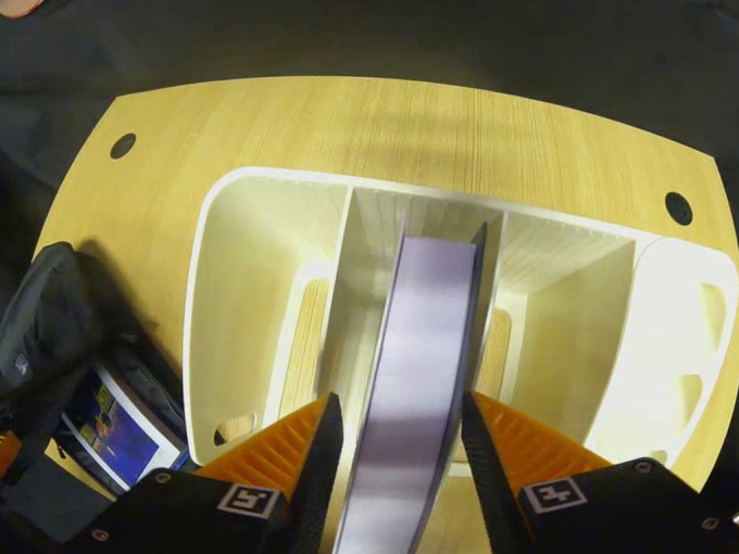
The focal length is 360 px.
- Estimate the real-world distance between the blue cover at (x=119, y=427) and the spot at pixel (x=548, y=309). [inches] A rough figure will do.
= 18
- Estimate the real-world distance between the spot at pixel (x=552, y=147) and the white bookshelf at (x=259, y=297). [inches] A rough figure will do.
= 15
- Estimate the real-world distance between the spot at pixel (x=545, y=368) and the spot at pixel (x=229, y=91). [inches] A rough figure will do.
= 22
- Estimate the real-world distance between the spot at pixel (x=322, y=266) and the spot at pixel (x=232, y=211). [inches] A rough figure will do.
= 6
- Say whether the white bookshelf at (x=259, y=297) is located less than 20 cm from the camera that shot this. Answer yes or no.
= No
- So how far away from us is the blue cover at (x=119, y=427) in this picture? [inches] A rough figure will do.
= 11
